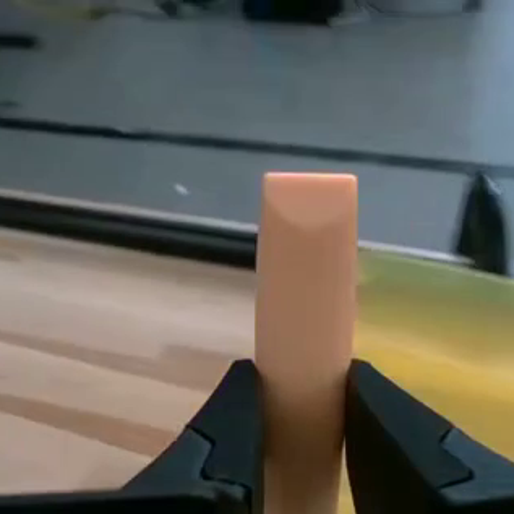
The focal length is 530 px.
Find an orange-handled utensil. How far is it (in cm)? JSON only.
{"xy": [307, 258], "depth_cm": 9.2}
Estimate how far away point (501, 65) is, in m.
2.174
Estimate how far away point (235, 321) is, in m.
0.334
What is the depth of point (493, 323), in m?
0.283
